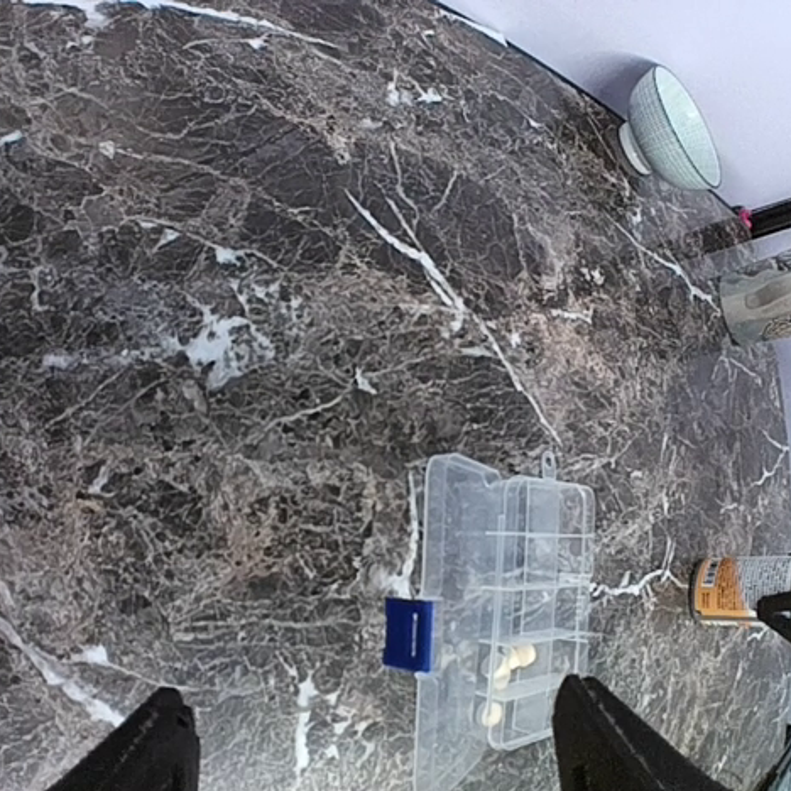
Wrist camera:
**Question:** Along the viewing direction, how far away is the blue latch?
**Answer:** 18.5 cm.

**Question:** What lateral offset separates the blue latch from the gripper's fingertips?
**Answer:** Approximately 1.1 cm right.

